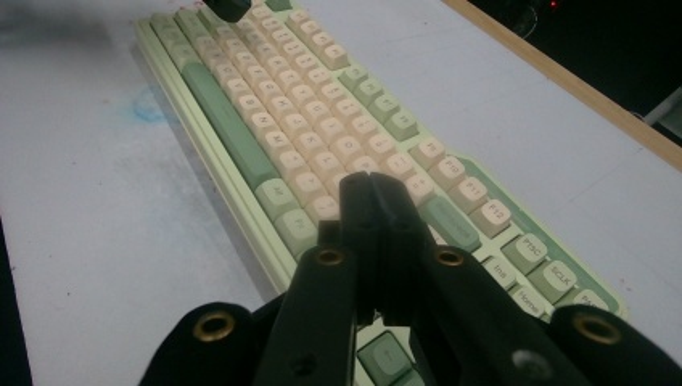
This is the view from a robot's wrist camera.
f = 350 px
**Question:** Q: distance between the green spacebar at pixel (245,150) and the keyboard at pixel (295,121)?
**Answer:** 4.0 cm

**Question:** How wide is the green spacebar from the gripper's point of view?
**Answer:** 1.7 cm

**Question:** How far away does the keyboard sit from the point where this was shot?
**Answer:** 22.8 cm

